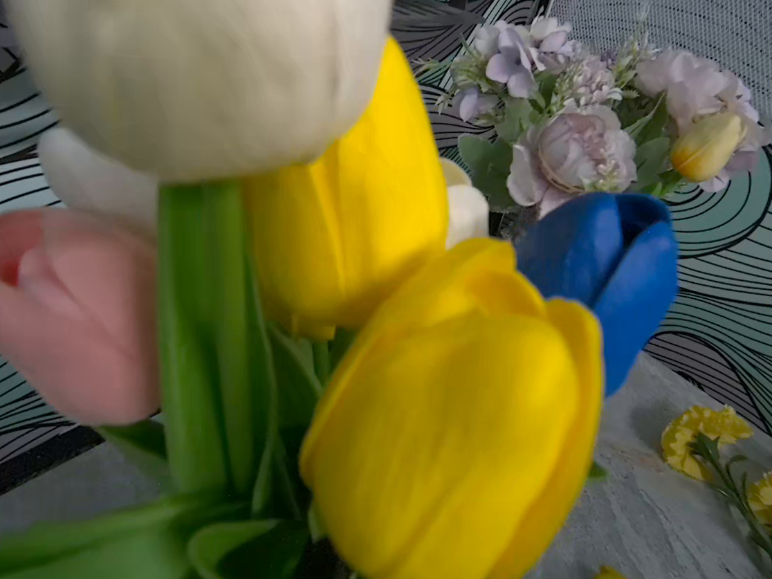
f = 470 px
1. pointing at the yellow tulip at [348, 216]: required horizontal and vertical move
left: 0.1 inches, then up: 2.3 inches
2. I want to know how far the yellow tulip at [348, 216] is from the camera.
2.7 inches
